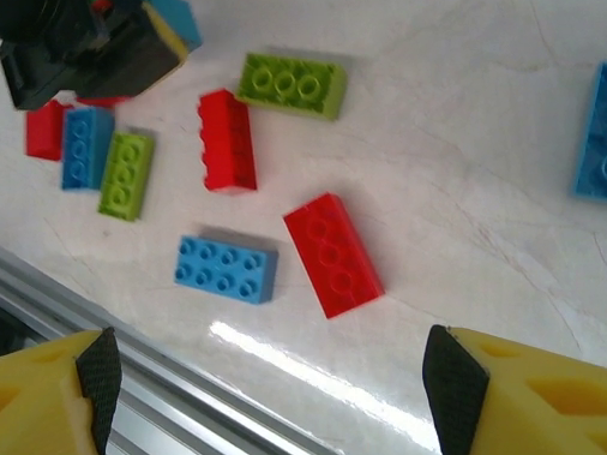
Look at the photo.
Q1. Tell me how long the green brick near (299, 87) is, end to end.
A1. 2.6 inches.

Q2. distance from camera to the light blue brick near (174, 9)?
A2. 10.8 inches.

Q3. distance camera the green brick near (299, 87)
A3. 11.2 inches.

